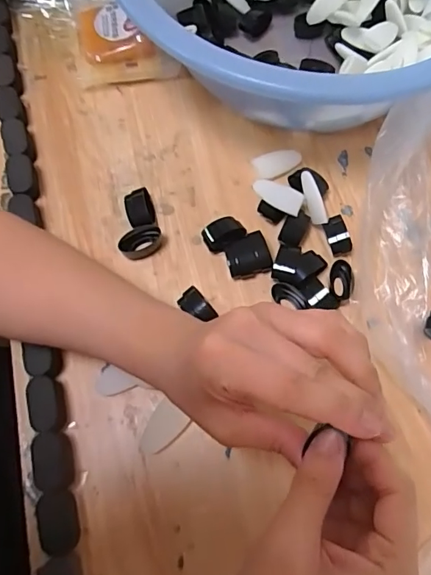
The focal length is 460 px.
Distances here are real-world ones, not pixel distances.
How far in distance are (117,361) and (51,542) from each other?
0.121m

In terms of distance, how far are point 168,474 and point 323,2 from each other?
45.2 centimetres

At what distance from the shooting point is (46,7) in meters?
0.498

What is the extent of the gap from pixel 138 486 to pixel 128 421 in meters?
0.045

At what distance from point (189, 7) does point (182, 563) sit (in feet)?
1.593

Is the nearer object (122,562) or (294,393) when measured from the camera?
(294,393)

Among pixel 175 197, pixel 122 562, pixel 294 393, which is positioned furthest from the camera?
pixel 175 197

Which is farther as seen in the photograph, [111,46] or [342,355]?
[111,46]

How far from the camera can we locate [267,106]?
383mm

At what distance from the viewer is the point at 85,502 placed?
333mm

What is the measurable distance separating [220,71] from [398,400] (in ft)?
0.904

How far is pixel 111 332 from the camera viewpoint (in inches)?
11.38

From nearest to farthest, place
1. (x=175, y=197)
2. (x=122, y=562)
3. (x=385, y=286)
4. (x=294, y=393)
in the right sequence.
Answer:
(x=294, y=393) → (x=122, y=562) → (x=385, y=286) → (x=175, y=197)

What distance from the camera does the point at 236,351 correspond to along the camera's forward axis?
21.5cm

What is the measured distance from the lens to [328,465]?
0.204 meters

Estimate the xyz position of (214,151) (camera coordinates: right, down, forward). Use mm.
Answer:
(5, -127, 430)

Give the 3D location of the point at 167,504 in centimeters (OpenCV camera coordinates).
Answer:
(-2.7, 14.5, 32.7)

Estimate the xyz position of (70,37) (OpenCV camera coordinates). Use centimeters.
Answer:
(-13.8, -25.3, 49.3)

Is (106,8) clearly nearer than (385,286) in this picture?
No

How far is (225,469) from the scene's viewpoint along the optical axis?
13.01 inches

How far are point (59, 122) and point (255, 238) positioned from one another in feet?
0.716

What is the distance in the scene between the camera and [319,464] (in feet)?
0.670

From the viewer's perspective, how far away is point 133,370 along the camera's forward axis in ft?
0.950
